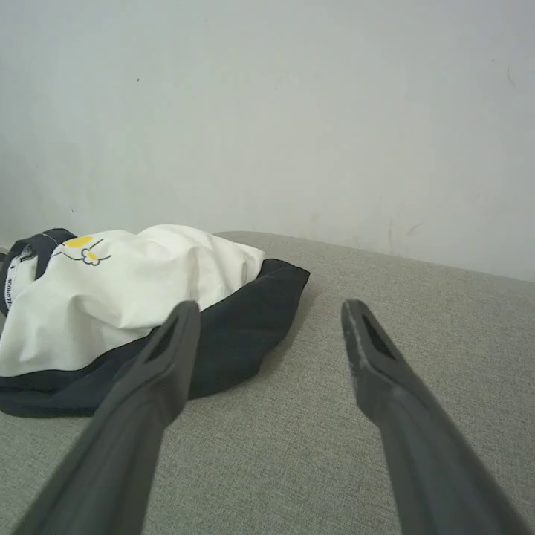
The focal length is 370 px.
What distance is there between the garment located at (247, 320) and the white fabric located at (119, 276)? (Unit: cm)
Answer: 12.0 cm.
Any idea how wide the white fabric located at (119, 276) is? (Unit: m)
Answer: 0.104 m.
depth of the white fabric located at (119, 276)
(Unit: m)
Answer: 0.317 m.
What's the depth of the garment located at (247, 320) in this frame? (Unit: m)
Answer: 0.299 m.
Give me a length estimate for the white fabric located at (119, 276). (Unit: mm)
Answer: 231 mm.
